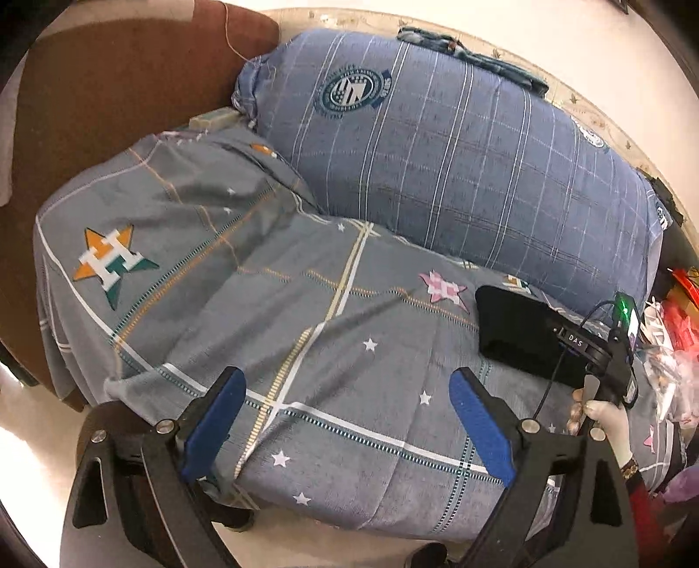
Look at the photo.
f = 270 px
### Does the camera see pixel (x=307, y=422) at a greater distance than pixel (x=192, y=462)?
Yep

### which is nearer, pixel (x=206, y=429) or pixel (x=290, y=337)
Pixel (x=206, y=429)

### what depth is pixel (x=578, y=335) at
Answer in cm.
23.5 cm

### What distance is there between pixel (x=578, y=335) and pixel (x=167, y=330) in cm?
47.6 cm

### What's the camera depth reading for pixel (x=246, y=234) in cm?
39.2 cm

### Distance of pixel (x=167, y=330) from camera < 12 cm?
Nope

